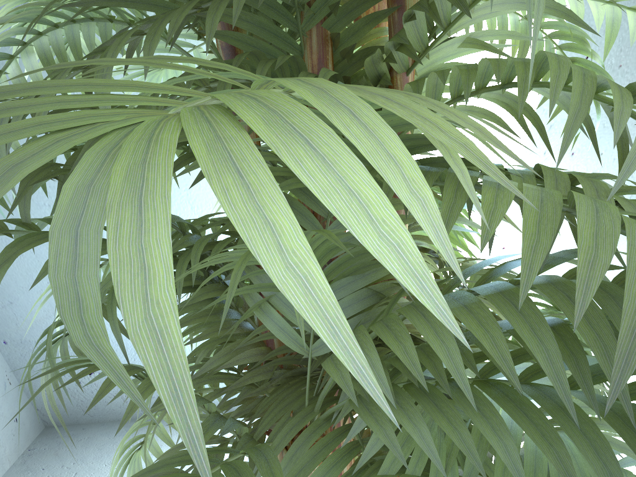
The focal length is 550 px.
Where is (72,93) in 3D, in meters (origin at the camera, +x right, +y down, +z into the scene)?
(-0.62, -0.37, 1.39)

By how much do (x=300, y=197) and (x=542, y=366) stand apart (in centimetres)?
26

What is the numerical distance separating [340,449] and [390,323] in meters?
0.14

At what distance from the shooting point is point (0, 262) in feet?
1.36

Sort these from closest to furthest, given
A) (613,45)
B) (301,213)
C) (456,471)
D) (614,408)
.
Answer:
(614,408) → (456,471) → (301,213) → (613,45)

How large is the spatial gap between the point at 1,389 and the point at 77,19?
189 centimetres

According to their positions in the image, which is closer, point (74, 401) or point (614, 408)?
point (614, 408)

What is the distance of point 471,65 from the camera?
39 cm

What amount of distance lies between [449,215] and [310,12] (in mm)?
264

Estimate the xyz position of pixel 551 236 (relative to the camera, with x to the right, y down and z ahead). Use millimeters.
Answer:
(102, -1, 239)

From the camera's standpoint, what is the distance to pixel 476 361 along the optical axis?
1.16 ft

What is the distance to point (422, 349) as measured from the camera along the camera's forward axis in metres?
0.35

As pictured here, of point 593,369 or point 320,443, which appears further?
point 320,443

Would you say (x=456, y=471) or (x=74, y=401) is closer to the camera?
(x=456, y=471)

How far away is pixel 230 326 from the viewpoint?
0.54 m

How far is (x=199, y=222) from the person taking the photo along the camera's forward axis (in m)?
0.54

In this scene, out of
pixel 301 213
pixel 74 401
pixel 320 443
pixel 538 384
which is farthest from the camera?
pixel 74 401

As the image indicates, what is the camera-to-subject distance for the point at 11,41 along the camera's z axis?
1.84 feet

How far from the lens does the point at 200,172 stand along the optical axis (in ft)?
1.69

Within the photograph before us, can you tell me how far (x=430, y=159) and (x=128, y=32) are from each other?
0.73 feet

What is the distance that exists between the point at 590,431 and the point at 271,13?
0.41 meters

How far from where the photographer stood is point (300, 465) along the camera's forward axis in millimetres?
406

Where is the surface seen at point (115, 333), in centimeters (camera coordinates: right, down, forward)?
(-17, 8, 45)
